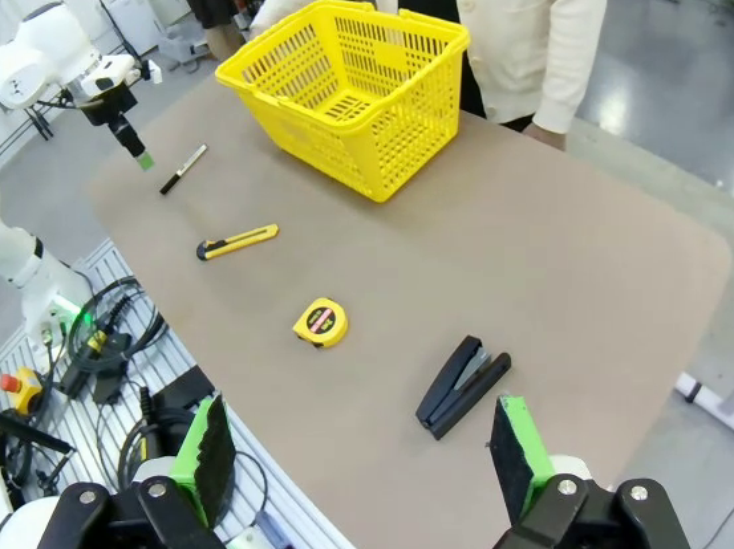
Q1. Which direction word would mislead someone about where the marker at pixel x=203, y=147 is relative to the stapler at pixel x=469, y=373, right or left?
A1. right

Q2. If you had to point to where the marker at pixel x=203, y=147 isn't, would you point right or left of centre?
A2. right

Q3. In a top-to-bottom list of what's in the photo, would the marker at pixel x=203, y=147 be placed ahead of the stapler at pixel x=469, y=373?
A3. yes

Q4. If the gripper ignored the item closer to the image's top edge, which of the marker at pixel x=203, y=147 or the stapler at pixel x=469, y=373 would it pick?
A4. the stapler

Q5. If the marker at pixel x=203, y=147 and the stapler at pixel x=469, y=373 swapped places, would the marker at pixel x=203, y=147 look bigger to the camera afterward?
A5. yes

